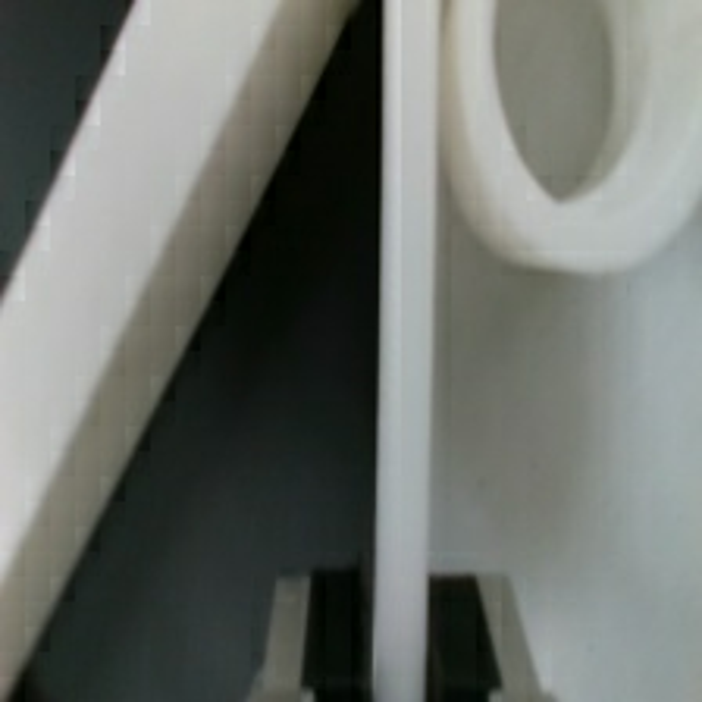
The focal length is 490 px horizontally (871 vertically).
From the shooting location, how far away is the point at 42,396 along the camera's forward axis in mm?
94

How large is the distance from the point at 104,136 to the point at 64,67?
0.04m

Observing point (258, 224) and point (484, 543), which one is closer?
point (484, 543)

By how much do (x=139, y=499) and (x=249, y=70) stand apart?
0.230ft

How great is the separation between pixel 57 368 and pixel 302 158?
0.179 feet

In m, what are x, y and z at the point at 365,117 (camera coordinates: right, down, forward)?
(0.002, -0.028, 0.109)

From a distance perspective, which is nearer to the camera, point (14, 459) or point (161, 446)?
point (14, 459)

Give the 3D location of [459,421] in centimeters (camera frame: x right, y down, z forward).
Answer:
(1.7, 0.7, 8.3)

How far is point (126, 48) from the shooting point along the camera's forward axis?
0.09 meters

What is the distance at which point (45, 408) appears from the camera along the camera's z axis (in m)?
0.09

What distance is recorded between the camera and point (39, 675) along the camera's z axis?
0.13m

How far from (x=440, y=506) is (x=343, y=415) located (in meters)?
0.04

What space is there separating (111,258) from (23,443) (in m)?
0.03

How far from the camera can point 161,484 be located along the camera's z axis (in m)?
0.12

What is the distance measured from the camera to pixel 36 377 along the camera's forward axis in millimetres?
94

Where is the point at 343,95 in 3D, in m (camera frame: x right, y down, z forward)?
(-0.003, -0.031, 0.110)

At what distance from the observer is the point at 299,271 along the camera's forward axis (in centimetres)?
11.3

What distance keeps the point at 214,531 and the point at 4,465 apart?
43mm

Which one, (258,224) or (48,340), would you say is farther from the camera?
(258,224)

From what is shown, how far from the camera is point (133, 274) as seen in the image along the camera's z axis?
9.0 cm

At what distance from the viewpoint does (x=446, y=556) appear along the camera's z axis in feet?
0.28
